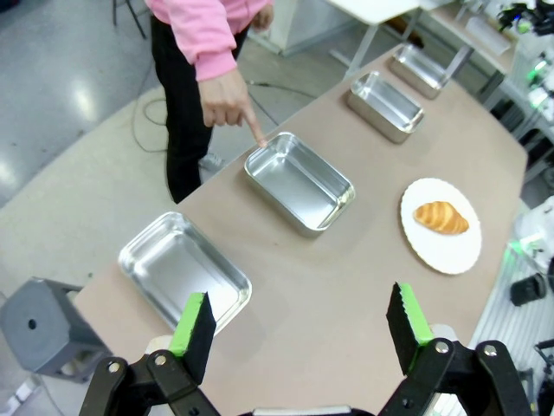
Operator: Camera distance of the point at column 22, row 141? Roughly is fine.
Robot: 1.5 m
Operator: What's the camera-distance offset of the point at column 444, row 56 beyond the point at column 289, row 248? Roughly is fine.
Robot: 2.3 m
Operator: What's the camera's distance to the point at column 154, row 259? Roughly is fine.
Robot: 0.5 m
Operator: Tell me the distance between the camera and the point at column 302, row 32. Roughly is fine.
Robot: 2.1 m
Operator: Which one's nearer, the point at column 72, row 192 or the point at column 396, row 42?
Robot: the point at column 72, row 192
